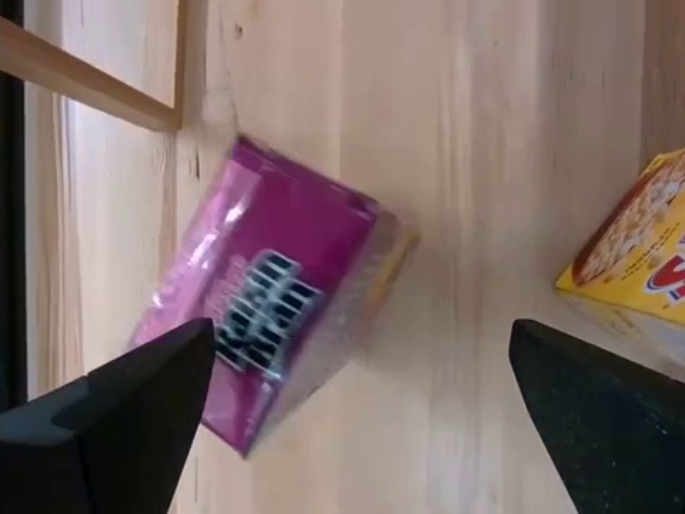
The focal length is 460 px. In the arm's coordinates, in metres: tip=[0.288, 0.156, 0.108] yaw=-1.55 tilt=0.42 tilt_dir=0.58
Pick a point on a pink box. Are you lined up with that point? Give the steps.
Pink box: pixel (274, 291)
Spot straight below the gripper: (406, 299)
Offset right in the picture: about -0.022 m
Offset up in the picture: about 0.011 m
Picture right, in the arm's axes = (cos(yaw), sin(yaw)) = (cos(-1.55), sin(-1.55)) = (0.021, -1.000)
Picture up, in the arm's axes = (-sin(yaw), cos(yaw)) = (1.000, 0.021)
Move = offset right * picture right + offset up * picture up = -0.022 * (0.021, -1.000) + 0.011 * (1.000, 0.021) = (0.011, 0.022) m
New position = tip + move = (0.288, 0.156) + (0.011, 0.022) = (0.299, 0.178) m
Length of the move = sqrt(0.011^2 + 0.022^2) = 0.025 m
Lined up (within 0.02 m)? 0.025 >= 0.02, so no
